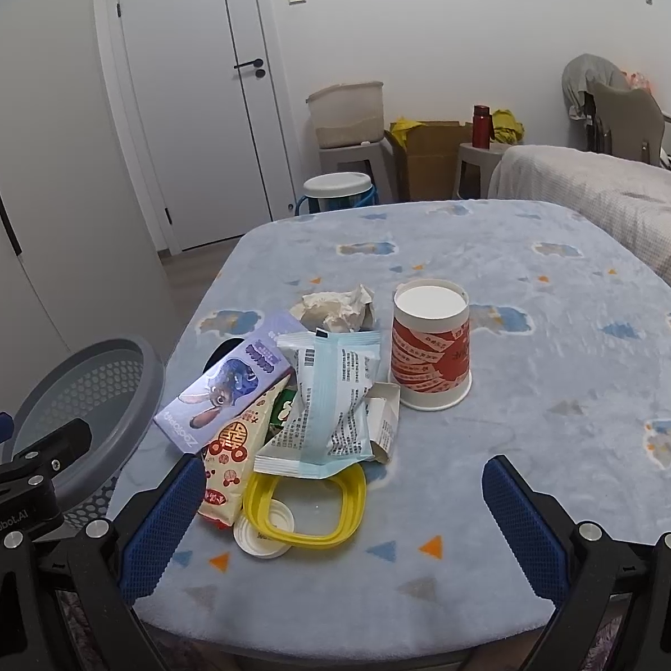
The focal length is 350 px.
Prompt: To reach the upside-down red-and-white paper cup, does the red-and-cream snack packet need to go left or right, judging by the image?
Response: right

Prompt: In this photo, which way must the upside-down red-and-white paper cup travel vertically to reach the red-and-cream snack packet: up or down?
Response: down

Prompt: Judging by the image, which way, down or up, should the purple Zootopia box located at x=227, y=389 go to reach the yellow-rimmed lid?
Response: down

